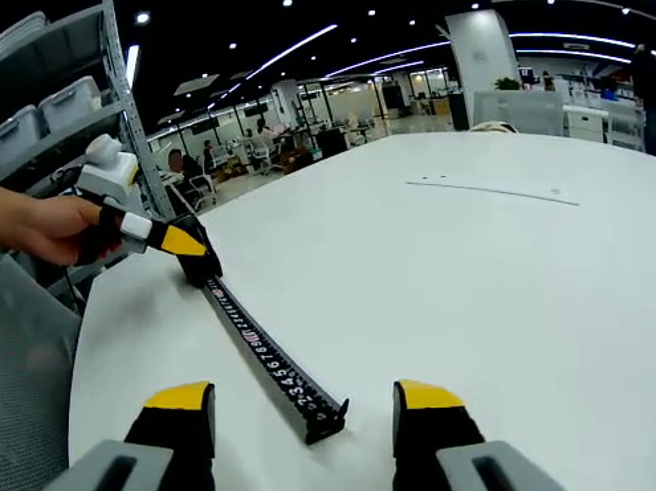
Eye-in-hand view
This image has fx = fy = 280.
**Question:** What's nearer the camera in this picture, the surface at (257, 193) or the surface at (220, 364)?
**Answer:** The surface at (220, 364) is the nearer one.

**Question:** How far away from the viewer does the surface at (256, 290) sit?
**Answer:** The surface at (256, 290) sits about 0.283 metres away.

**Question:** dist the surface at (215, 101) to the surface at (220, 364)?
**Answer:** Looks like 6.239 metres.

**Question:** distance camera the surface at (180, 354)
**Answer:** Around 0.214 metres.

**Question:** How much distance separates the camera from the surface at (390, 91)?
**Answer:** The camera is 4.962 metres from the surface at (390, 91).

